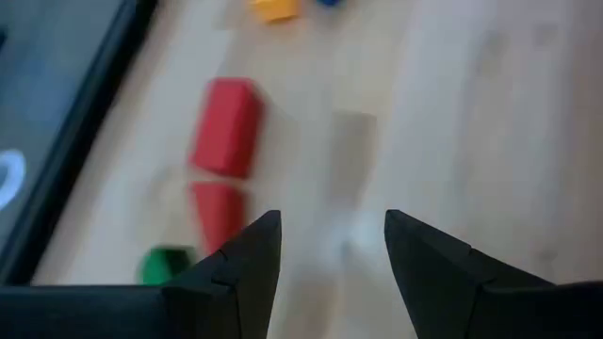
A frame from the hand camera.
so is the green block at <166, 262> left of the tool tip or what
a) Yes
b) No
a
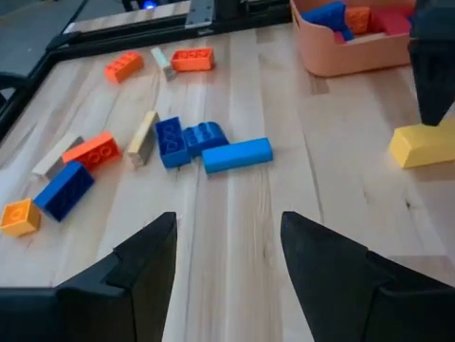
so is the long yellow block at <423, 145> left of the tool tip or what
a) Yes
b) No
b
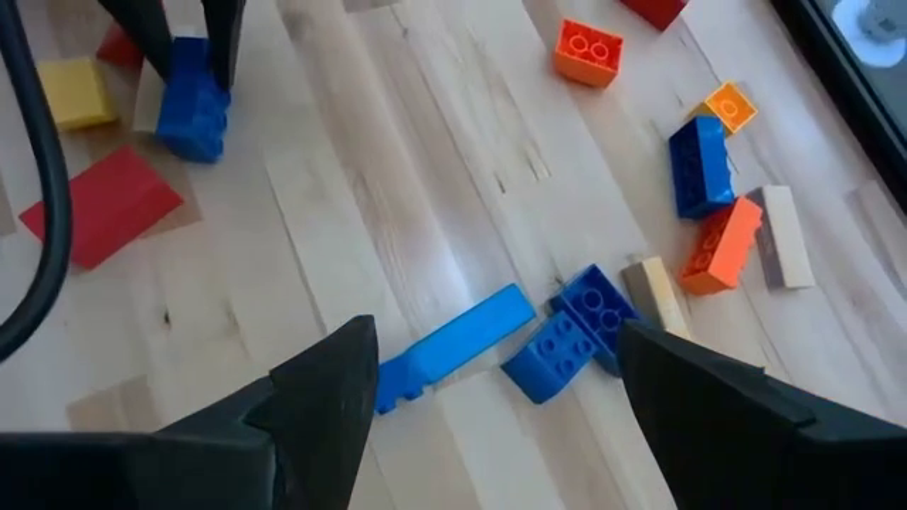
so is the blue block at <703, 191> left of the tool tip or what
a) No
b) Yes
a
